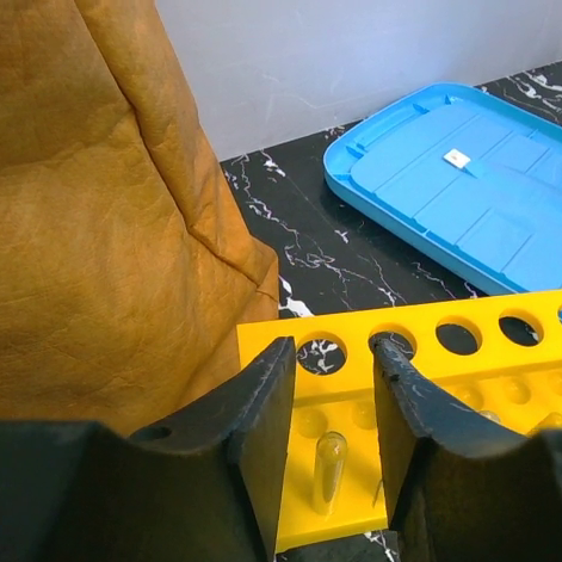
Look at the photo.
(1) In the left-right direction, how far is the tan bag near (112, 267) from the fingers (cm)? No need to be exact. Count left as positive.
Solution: 8
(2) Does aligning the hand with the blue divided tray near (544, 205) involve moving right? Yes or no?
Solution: yes
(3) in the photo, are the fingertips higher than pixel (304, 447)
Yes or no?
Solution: yes
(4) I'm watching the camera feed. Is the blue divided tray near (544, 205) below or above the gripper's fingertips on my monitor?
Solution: above
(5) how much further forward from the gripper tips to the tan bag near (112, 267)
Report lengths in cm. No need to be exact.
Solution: 3
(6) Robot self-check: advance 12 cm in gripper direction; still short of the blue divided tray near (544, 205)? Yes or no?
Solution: yes
